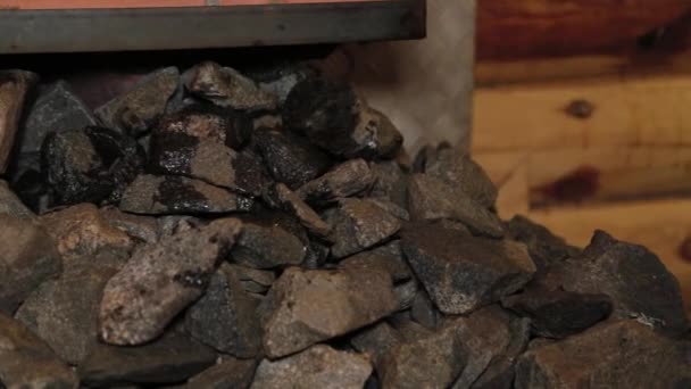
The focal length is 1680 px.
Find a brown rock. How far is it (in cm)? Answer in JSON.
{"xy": [163, 282], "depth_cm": 123.6}
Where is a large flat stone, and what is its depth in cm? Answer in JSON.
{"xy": [465, 266], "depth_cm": 131.1}
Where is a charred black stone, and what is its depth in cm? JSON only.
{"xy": [291, 157], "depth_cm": 137.8}
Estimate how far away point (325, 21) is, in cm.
139.1
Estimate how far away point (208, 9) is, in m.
1.363
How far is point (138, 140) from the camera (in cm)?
141.6
